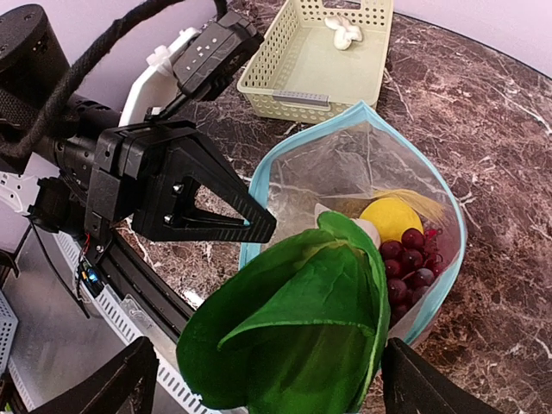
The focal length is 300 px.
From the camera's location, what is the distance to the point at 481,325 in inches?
11.19

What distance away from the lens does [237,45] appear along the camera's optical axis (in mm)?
135

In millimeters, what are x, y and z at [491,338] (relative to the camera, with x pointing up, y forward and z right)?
(-165, 274, 282)

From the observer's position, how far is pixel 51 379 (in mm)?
412

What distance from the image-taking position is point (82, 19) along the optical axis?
18.17 inches

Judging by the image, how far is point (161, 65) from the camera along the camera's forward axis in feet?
0.462

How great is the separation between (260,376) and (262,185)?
114mm

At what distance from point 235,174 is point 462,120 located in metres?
0.407

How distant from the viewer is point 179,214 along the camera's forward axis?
7.04 inches

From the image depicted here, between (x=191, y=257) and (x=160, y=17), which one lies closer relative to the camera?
(x=191, y=257)

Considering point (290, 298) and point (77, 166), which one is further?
point (77, 166)

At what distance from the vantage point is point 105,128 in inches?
6.45

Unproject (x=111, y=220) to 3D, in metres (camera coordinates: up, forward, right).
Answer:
(-0.007, 0.143, -0.084)

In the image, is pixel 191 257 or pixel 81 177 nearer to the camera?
pixel 81 177

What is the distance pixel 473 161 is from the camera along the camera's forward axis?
361 mm

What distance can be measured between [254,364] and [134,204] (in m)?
0.110

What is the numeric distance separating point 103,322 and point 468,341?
55.3cm
